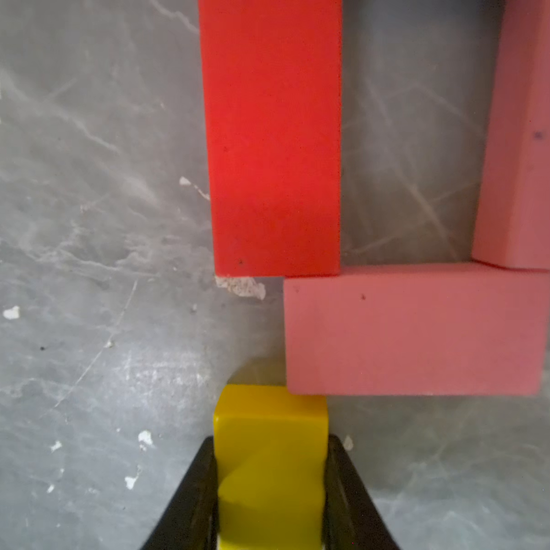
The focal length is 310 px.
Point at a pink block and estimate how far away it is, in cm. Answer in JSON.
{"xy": [415, 328], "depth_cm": 7.3}
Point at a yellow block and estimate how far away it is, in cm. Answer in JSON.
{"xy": [270, 416], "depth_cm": 7.9}
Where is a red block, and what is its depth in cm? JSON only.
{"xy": [273, 139], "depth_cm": 6.6}
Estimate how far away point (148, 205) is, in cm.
8.6
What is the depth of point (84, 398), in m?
0.10
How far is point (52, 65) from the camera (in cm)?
8.1
